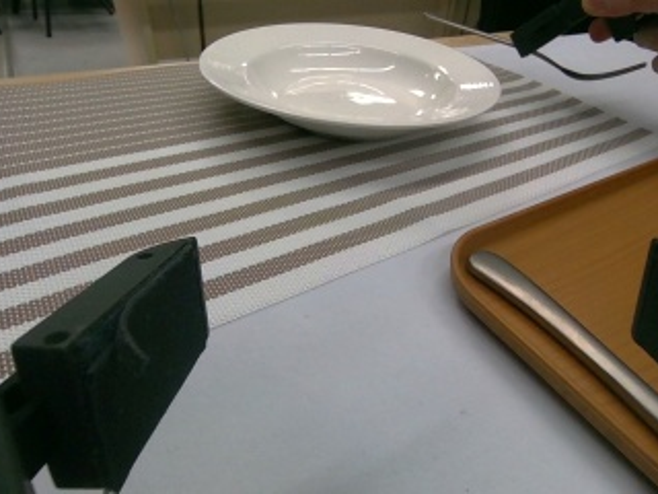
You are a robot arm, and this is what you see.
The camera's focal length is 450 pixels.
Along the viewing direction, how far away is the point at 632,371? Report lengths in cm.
15.4 cm

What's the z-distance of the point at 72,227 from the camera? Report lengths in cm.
22.1 cm

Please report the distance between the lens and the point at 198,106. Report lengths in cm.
33.7 cm

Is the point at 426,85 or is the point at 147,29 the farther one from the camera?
the point at 147,29

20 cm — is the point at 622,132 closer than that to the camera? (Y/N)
N

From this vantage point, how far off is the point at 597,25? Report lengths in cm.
34.0 cm

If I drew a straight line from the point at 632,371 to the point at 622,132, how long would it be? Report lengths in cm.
27.3 cm

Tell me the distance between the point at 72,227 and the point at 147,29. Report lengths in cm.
141.1 cm

